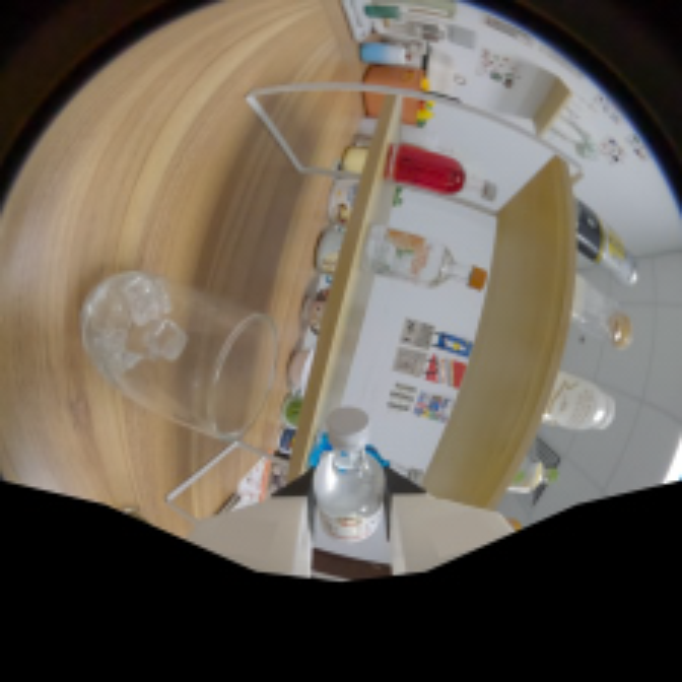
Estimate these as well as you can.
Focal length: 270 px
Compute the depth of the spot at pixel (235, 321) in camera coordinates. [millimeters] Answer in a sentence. From the lens, the spot at pixel (235, 321) is about 99 millimeters away.
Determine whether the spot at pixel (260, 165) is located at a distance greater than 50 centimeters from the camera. no
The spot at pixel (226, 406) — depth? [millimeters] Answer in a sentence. The spot at pixel (226, 406) appears at a camera distance of 131 millimeters.
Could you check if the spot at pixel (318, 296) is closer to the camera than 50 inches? yes
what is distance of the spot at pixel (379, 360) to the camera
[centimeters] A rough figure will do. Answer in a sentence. The camera is separated from the spot at pixel (379, 360) by 202 centimeters.
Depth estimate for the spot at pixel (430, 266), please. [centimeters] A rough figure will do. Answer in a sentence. The distance between the lens and the spot at pixel (430, 266) is 18 centimeters.
